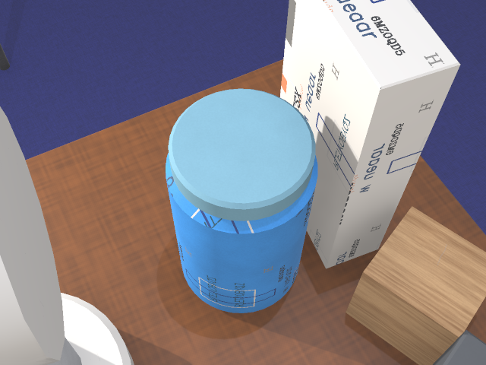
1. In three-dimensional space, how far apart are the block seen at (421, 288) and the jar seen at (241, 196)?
0.121 metres
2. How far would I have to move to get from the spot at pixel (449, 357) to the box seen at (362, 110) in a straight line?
0.125 metres
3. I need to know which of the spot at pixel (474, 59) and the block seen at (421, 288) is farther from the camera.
the spot at pixel (474, 59)
